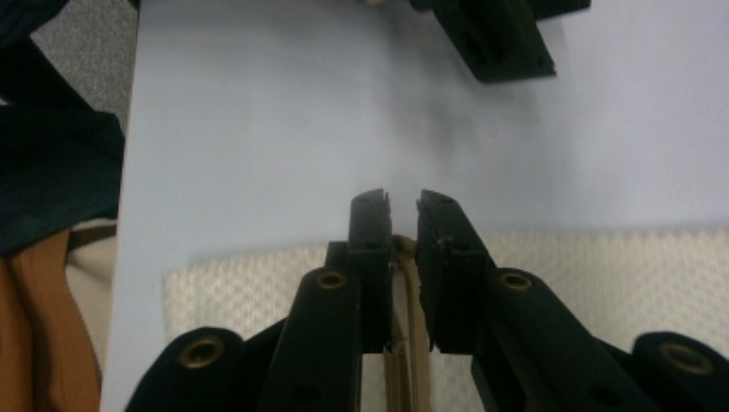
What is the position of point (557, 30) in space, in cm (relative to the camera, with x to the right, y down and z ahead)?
(8.3, -7.6, 15.8)

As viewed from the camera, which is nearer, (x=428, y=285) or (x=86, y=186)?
(x=428, y=285)

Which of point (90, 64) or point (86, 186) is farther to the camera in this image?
point (90, 64)

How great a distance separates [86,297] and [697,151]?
0.286 metres

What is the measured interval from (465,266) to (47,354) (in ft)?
0.714

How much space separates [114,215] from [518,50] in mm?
254

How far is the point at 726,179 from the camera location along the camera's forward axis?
145 millimetres

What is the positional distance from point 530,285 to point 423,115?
0.097 metres

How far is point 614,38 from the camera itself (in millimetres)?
158

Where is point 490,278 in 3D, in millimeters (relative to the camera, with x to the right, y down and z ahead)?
(23, 13, 67)

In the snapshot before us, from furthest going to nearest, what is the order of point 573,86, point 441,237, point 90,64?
point 90,64
point 573,86
point 441,237

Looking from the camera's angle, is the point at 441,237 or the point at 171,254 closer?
the point at 441,237

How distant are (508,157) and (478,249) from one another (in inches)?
3.51

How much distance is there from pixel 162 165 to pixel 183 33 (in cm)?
5.8

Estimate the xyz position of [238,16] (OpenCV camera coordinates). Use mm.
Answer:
(-53, -81, 157)

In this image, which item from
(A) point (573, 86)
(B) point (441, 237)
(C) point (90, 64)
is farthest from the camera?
(C) point (90, 64)

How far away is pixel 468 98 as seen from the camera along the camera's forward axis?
0.150 m

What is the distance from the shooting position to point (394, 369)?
0.102 m

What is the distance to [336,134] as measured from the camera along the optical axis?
0.146 metres

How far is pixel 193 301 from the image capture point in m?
0.128

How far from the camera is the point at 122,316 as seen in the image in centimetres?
13.1

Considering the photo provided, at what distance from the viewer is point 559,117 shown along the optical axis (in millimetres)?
149

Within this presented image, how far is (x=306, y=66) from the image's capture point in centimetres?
15.2
